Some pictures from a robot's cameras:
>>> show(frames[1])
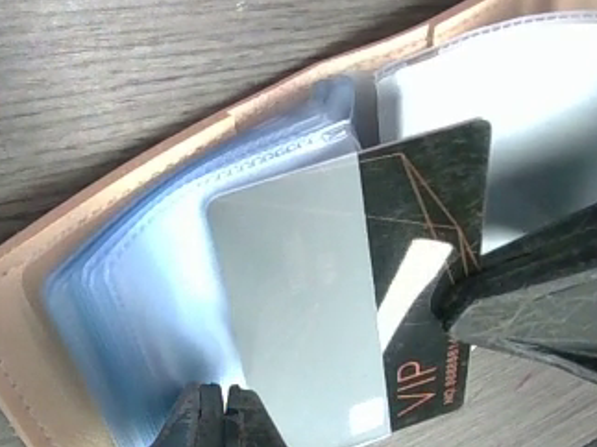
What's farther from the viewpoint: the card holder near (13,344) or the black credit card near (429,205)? the black credit card
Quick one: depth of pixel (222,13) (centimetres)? 12.1 centimeters
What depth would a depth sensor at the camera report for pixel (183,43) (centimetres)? 11.9 centimeters
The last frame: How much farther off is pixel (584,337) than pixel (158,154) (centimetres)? 4.2 centimeters
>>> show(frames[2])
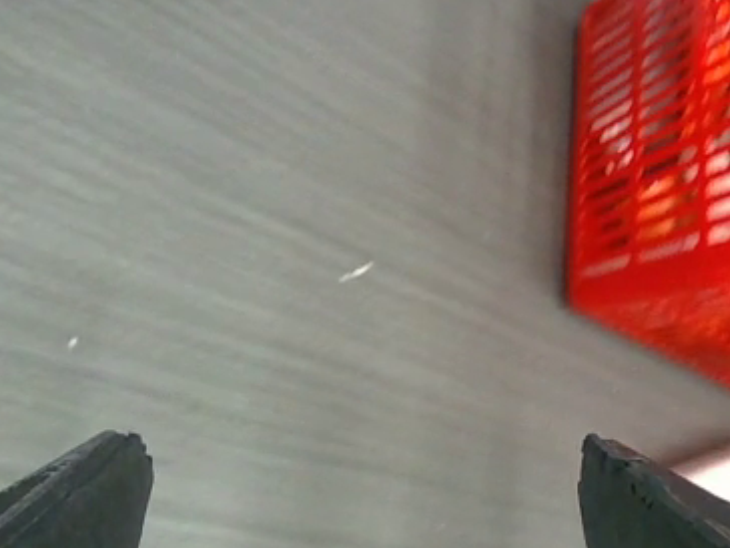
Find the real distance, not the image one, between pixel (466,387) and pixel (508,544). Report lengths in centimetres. 9.5 centimeters
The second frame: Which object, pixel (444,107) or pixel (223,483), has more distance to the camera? pixel (444,107)
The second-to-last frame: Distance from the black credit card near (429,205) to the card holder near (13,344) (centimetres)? 8.2 centimeters
